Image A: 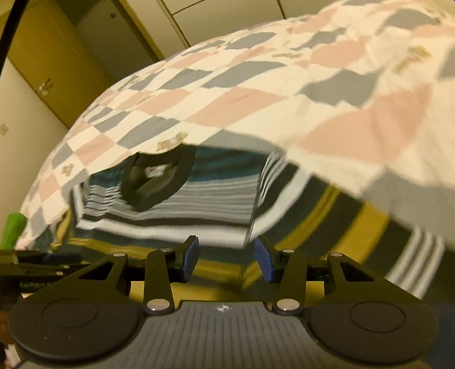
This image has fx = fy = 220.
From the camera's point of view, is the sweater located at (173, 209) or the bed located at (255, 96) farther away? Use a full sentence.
Given the bed located at (255, 96) and the sweater located at (173, 209), the farther one from the lens is the bed.

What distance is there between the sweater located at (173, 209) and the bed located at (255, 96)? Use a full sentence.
Measured in 3D, the distance from the sweater located at (173, 209) to the bed located at (255, 96) is 26.1 cm.

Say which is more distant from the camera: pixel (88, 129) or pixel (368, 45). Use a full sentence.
Comparing pixel (368, 45) and pixel (88, 129), the more distant object is pixel (88, 129).

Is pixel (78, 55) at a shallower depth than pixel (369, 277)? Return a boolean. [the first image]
False

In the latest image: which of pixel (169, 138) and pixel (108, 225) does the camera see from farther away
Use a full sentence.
From the camera's viewpoint, the farther of pixel (169, 138) and pixel (108, 225) is pixel (169, 138).

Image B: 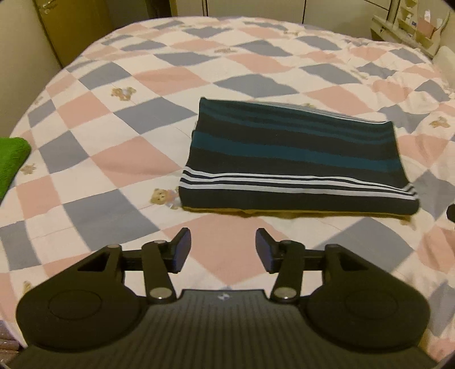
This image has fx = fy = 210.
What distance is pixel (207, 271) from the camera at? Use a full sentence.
Measured from the camera, pixel (207, 271) is 29.2 cm away.

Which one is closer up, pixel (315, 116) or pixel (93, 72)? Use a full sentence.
Of pixel (315, 116) and pixel (93, 72), the one in front from the camera's view is pixel (315, 116).

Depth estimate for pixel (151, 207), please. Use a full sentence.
Pixel (151, 207) appears at a camera distance of 35.2 cm.

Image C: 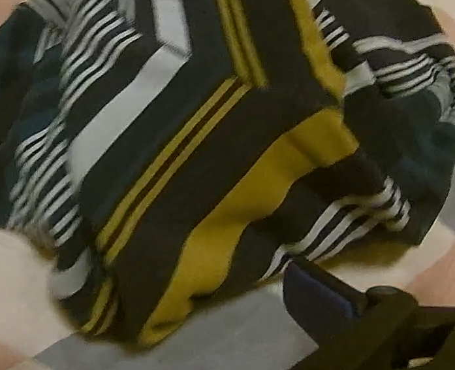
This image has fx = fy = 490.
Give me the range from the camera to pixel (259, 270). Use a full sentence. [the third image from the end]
From the lens, pixel (259, 270) is about 19.9 cm away.

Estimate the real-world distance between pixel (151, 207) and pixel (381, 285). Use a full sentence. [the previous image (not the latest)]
Between pixel (151, 207) and pixel (381, 285), the distance is 35.0 cm.

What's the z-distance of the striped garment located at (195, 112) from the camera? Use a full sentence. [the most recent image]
The striped garment located at (195, 112) appears at a camera distance of 27.3 cm.

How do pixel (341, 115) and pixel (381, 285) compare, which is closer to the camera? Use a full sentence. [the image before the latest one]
When pixel (341, 115) and pixel (381, 285) are compared by distance to the camera, the closer is pixel (381, 285).

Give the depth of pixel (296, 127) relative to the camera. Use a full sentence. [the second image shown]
The distance between the lens and pixel (296, 127) is 40.0 cm.

